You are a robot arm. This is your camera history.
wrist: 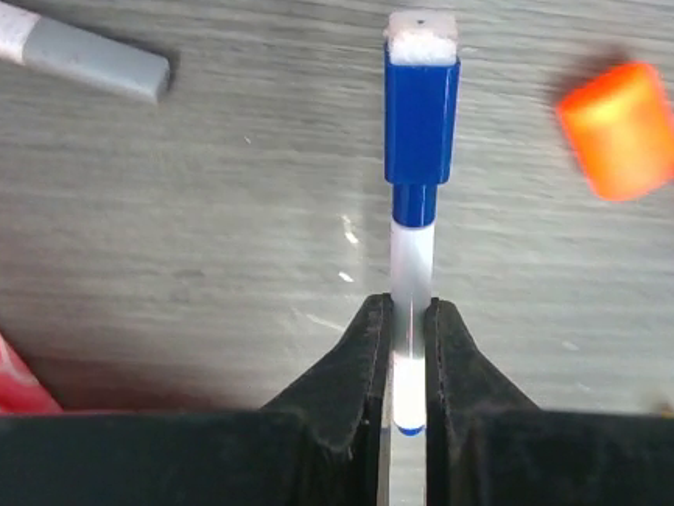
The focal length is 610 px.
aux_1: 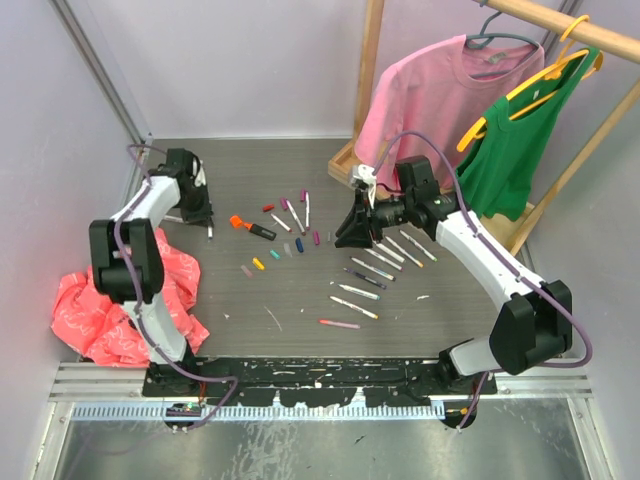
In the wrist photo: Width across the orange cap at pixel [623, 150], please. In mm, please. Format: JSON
{"estimate_mm": 29}

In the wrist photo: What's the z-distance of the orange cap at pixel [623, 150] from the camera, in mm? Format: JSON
{"estimate_mm": 166}

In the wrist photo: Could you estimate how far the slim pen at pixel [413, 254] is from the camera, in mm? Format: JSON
{"estimate_mm": 125}

